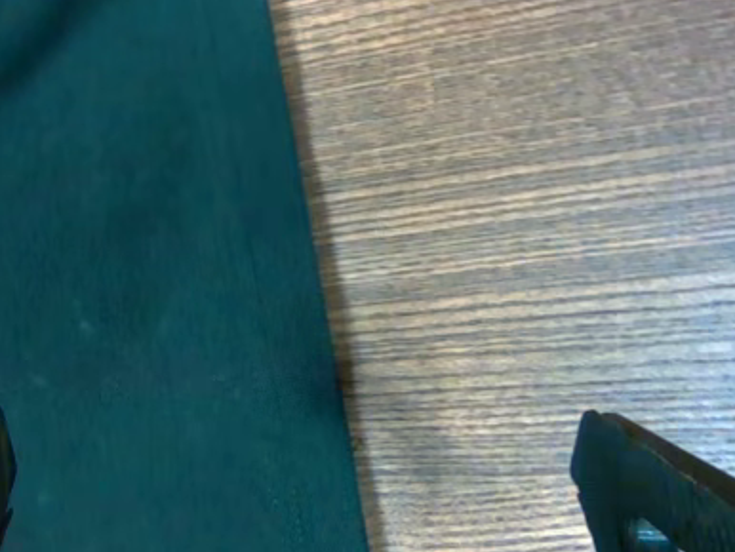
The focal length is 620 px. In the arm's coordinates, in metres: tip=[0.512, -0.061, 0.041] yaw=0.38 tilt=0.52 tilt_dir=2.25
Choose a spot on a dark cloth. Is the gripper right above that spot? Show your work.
Dark cloth: at (4, 216)
Where the gripper would land: (341, 377)
Offset right in the picture ≈ -0.088 m
Offset up in the picture ≈ 0.037 m
Picture right, in the arm's axes = (cos(yaw), sin(yaw)) = (cos(0.38), sin(0.38)) = (0.929, 0.371)
Picture up, in the arm's axes = (-sin(yaw), cos(yaw)) = (-0.371, 0.929)
Move = offset right × picture right + offset up × picture up = -0.088 × (0.929, 0.371) + 0.037 × (-0.371, 0.929) = (-0.095, 0.002) m
New position = tip + move = (0.512, -0.061) + (-0.095, 0.002) = (0.417, -0.059) m
Length of the move = √((-0.095)² + 0.002²) = 0.095 m
Lined up (within 0.02 m)? 0.095 ≥ 0.02, so no
